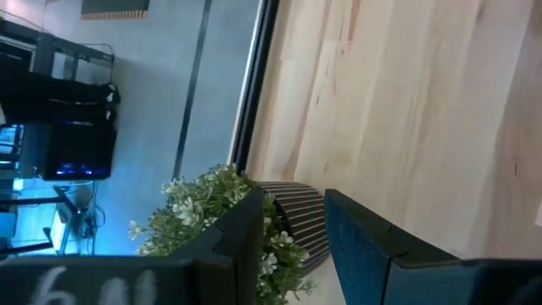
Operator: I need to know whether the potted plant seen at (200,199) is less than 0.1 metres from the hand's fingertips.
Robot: no
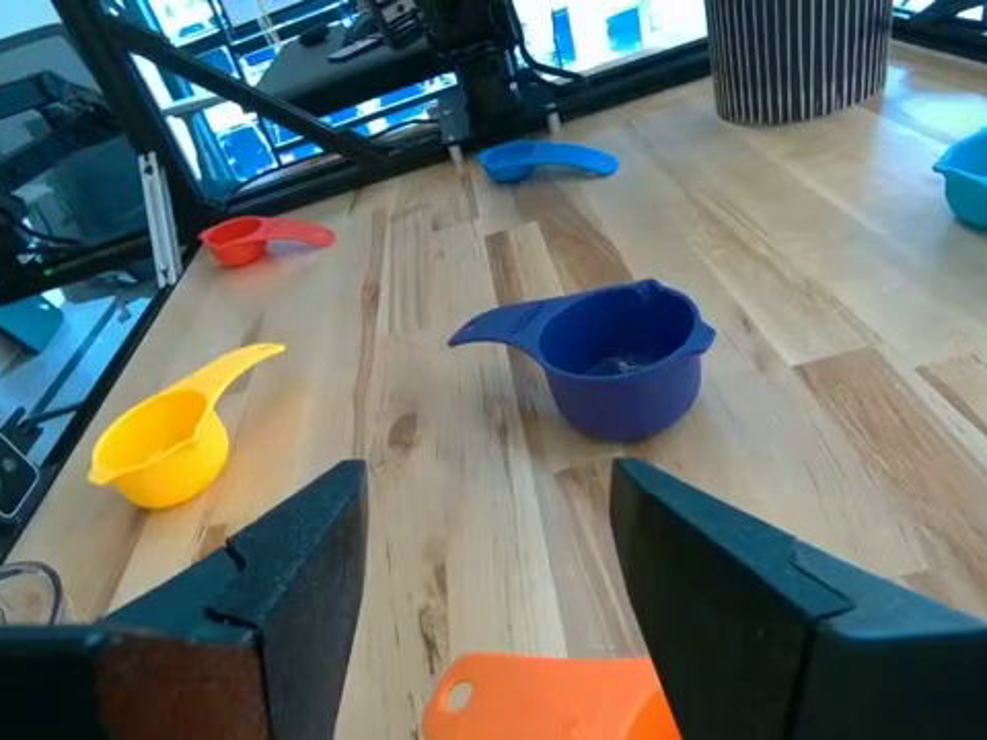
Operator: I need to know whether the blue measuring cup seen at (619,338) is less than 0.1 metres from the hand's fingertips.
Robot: no
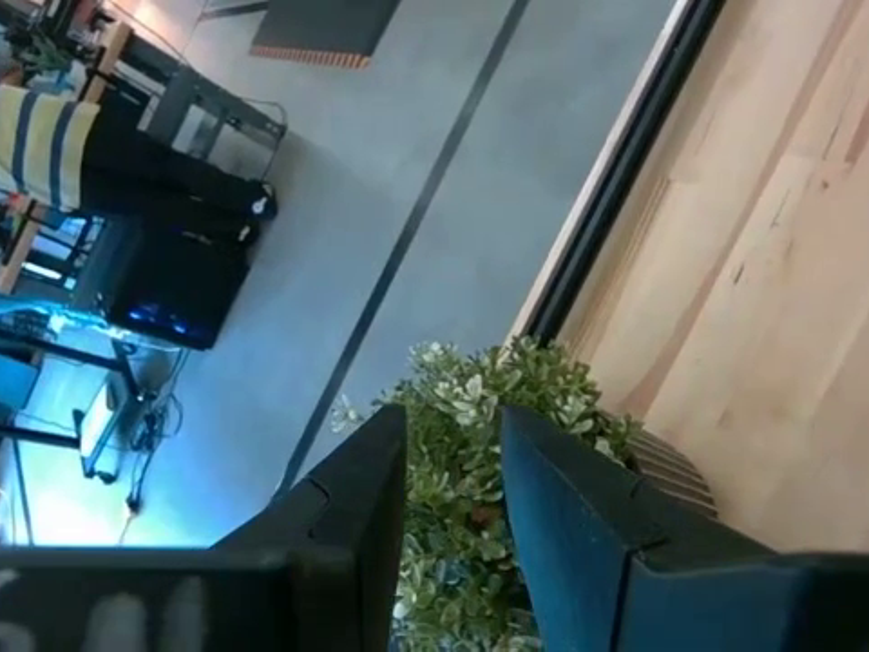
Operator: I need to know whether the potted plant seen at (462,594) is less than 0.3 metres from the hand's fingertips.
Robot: yes
